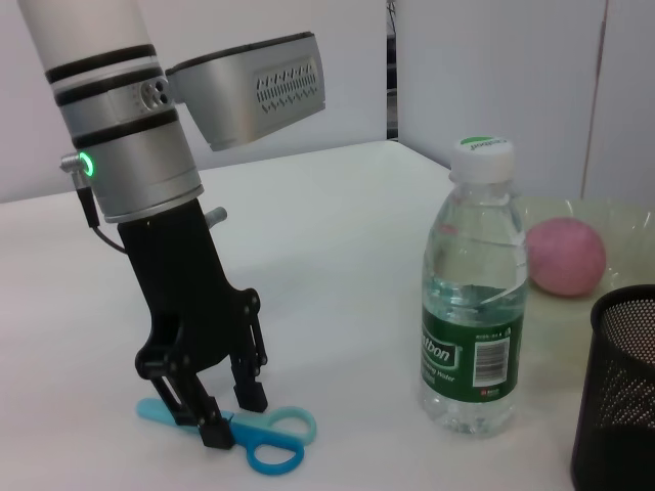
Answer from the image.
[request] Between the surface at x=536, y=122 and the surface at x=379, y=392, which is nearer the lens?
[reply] surface at x=379, y=392
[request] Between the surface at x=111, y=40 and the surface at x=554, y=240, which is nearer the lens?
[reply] surface at x=111, y=40
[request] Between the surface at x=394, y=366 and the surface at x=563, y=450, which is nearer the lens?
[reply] surface at x=563, y=450
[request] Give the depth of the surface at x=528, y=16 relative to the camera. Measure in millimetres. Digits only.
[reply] 632
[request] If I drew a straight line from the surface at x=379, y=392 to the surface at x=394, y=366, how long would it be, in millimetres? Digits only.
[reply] 31
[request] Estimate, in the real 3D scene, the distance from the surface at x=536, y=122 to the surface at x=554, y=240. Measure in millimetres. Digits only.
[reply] 205
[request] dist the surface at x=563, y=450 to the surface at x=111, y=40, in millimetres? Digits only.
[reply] 335
